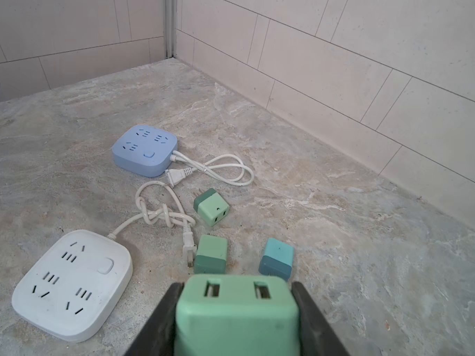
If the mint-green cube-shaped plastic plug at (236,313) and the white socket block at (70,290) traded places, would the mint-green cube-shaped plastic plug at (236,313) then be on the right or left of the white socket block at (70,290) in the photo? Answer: Left
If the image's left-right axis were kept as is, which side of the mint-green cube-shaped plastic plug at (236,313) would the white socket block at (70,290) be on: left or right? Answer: Left
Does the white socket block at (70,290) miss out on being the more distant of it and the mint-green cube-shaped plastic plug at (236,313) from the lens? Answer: No
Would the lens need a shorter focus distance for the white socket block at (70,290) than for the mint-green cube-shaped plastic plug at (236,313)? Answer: No
